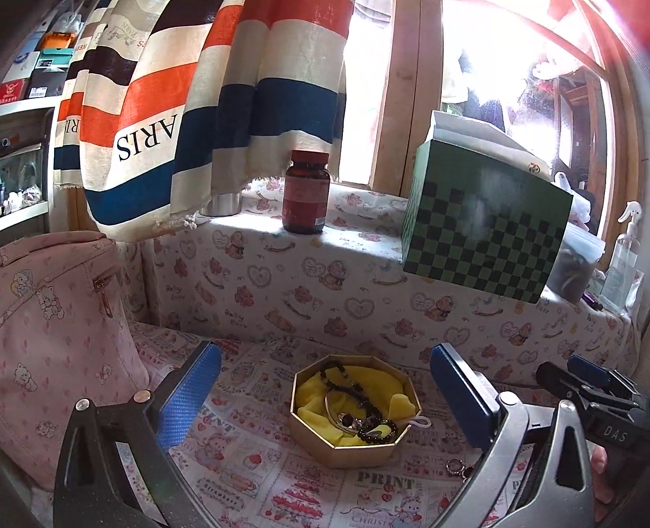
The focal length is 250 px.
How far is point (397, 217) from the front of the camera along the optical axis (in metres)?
0.351

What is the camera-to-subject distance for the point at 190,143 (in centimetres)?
20.7

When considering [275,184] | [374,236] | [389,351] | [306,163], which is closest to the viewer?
[306,163]

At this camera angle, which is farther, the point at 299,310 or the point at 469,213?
the point at 299,310

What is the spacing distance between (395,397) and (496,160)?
23.3 centimetres

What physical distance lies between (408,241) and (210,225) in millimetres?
255

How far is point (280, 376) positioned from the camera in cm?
26.8

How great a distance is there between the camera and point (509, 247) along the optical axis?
0.200 metres

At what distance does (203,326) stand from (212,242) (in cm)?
15.5

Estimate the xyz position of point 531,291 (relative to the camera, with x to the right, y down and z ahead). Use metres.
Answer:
(0.230, 0.028, 0.207)

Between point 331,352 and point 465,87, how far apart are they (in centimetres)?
66.6

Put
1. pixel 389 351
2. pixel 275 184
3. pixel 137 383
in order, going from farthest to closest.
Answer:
pixel 275 184, pixel 389 351, pixel 137 383

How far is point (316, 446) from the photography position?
0.166m

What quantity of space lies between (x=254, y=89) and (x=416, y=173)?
0.208 metres

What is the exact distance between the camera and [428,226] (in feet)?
0.716

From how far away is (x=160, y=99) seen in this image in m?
0.229

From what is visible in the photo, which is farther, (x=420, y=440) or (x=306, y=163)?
(x=306, y=163)

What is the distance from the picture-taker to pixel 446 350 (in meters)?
0.093

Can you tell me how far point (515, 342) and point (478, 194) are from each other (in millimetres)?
214

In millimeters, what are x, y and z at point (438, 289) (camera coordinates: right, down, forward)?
(128, 27, 260)

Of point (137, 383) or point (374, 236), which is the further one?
point (374, 236)

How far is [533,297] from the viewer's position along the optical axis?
20.8 cm

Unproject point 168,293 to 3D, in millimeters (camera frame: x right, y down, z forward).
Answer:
(-264, 48, 359)
